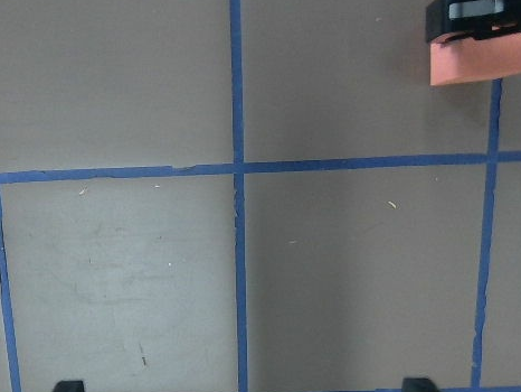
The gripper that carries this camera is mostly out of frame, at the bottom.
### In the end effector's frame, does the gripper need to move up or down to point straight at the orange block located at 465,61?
To aim directly at the orange block located at 465,61, the end effector must shift, in its own frame, up.

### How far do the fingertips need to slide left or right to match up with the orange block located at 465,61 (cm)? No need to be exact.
For the orange block located at 465,61: 19 centimeters right.

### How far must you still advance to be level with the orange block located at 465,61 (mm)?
296 millimeters along the approach axis.

